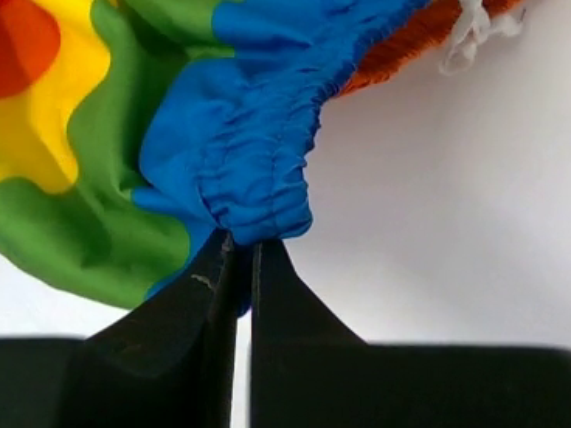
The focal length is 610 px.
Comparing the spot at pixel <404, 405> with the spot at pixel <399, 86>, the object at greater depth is the spot at pixel <399, 86>.
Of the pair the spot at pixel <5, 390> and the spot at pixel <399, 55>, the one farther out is the spot at pixel <399, 55>.
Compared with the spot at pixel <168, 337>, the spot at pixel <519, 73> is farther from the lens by twenty-two centimetres.
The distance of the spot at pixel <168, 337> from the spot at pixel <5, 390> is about five centimetres.
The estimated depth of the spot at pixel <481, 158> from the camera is thirty-one centimetres.
